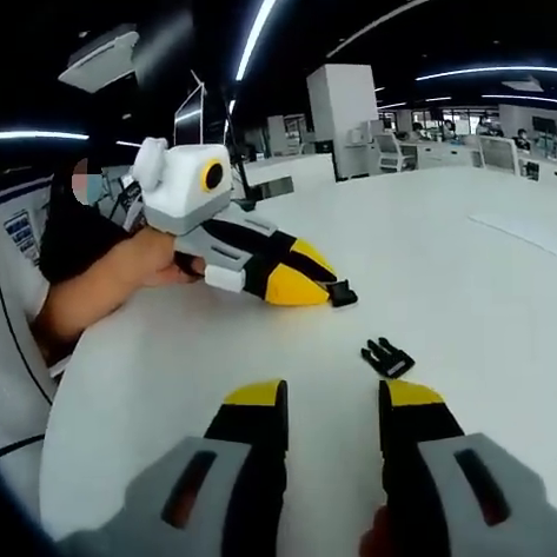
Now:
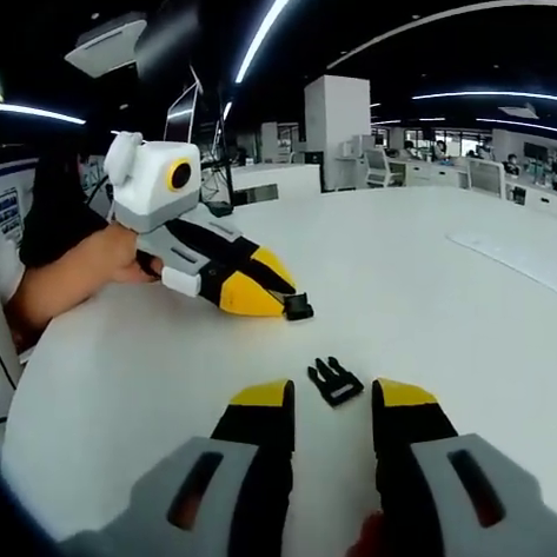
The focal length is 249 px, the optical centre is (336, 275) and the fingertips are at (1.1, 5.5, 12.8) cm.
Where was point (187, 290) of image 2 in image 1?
[232, 286]
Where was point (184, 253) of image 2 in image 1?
[225, 251]
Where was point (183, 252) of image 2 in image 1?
[224, 250]
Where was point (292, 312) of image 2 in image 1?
[336, 299]
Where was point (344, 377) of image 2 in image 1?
[397, 355]
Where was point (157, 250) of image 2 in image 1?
[198, 250]
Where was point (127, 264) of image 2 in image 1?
[164, 267]
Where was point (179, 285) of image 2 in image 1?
[223, 282]
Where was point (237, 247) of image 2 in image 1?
[275, 241]
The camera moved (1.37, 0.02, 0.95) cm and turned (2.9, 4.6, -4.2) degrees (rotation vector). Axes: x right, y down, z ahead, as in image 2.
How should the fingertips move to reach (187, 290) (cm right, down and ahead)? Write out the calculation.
Same point in image 1: (232, 286)
Lens distortion: too large to triangulate
Depth: about 15.5 cm
Right of the camera: about -10.6 cm
Down from the camera: about 1.1 cm
From the fingertips = (right, down, depth) - fingertips = (-10.6, 1.1, 15.5) - (1.1, 5.5, 12.8) = (-11.7, -4.4, 2.7) cm
If I closed now, would that point be between the fingertips? no
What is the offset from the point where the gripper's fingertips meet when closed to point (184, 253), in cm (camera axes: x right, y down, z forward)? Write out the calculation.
Same point in image 1: (225, 251)
Lens distortion: too large to triangulate
Depth: about 16.4 cm
Right of the camera: about -11.6 cm
Down from the camera: about -1.6 cm
From the fingertips = (right, down, depth) - fingertips = (-11.6, -1.6, 16.4) - (1.1, 5.5, 12.8) = (-12.7, -7.1, 3.6) cm
If I closed now, would that point be between the fingertips? no
